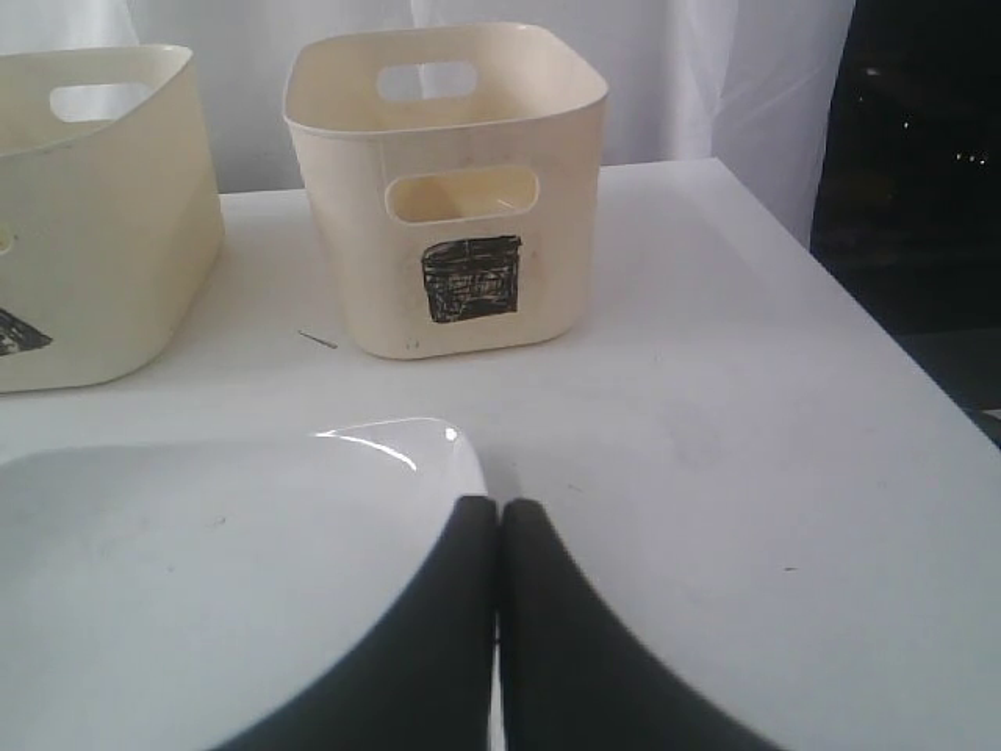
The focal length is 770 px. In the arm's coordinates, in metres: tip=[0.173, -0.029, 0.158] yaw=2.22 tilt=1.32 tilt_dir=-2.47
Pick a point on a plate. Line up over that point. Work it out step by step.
Plate: pixel (185, 582)
Spot straight below the gripper: below the picture
Error right in the picture ≈ -0.147 m
Error up in the picture ≈ 0.133 m
Picture right, in the arm's axes = (cos(yaw), sin(yaw)) = (cos(2.22), sin(2.22)) = (-0.605, 0.797)
Picture up, in the arm's axes = (-sin(yaw), cos(yaw)) = (-0.797, -0.605)
Move = error right · picture right + error up · picture up = -0.147 · (-0.605, 0.797) + 0.133 · (-0.797, -0.605) = (-0.017, -0.198) m
New position = tip + move = (0.173, -0.029) + (-0.017, -0.198) = (0.156, -0.227) m
Distance to move = √((-0.017)² + (-0.198)²) = 0.199 m
Lined up to begin with (within 0.02 m)? 0.199 ≥ 0.02, so no
